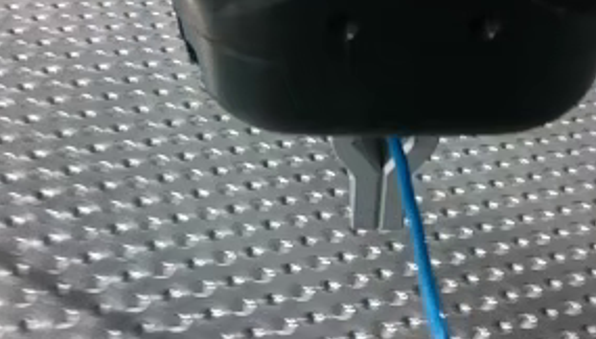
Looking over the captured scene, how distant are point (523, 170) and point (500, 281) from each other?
9.5 centimetres

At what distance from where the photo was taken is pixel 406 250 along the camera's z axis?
1.054 feet

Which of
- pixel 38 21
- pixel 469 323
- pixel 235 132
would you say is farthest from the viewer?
pixel 38 21

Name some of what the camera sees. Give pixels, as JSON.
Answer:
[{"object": "blue cable", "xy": [425, 285]}]

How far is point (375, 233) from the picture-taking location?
326 millimetres

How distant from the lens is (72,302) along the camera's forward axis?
0.272 metres

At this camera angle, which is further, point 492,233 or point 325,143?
point 325,143

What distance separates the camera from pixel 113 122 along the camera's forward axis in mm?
358

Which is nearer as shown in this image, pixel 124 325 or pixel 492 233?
pixel 124 325

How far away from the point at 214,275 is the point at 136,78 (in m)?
0.154

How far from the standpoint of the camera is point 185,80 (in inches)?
15.60

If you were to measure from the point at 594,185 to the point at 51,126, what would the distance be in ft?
1.040

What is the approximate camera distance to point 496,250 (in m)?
0.337

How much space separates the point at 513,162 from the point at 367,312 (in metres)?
0.159

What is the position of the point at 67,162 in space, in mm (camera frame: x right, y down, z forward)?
(-117, -4, 330)

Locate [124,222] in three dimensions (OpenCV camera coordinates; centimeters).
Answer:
(-8.2, 2.5, 30.6)

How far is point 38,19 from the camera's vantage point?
41.7 cm

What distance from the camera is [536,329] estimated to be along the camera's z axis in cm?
29.6
